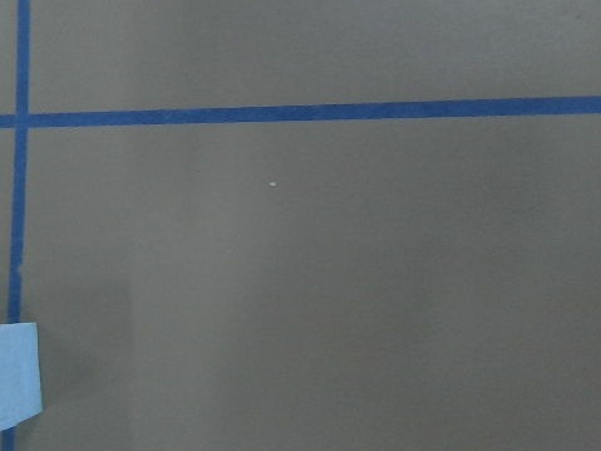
Can you tell how far point (141,382) is from the camera?
Answer: 15.0 inches
Please give distance of point (141,382) from point (34,54).
Answer: 9.4 inches
At what distance from the camera does point (260,21) appear?
Answer: 14.6 inches
What is the distance between point (271,261) and point (161,87), measured point to point?
Answer: 5.4 inches
What's the distance to point (537,411) from the camera position?
Answer: 13.1 inches
Can you tell how far point (161,87) is from the camera?
Answer: 15.1 inches
